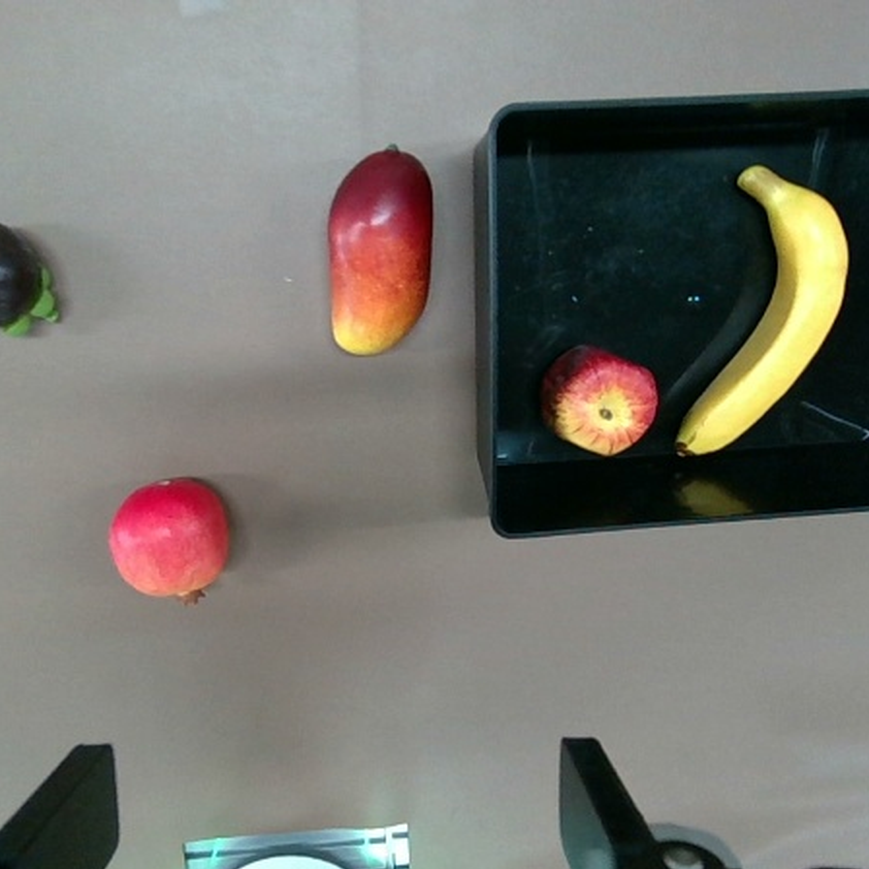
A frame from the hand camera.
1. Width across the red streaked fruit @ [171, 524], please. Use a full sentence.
A grasp on the red streaked fruit @ [171, 524] requires a jaw opening of about 75 mm.
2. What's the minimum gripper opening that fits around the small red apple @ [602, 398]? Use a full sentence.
The span of the small red apple @ [602, 398] from edge to edge is 74 mm.
